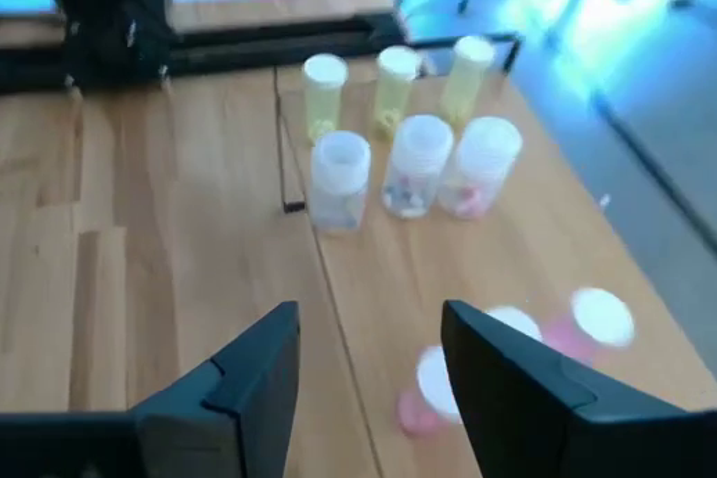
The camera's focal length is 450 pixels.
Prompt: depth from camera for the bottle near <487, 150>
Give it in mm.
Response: Approximately 343 mm

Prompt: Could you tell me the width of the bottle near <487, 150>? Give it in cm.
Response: Approximately 4.8 cm

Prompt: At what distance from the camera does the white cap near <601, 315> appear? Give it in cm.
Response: Approximately 26.4 cm

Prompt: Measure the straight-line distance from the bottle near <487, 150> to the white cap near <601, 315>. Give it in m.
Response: Approximately 0.144 m

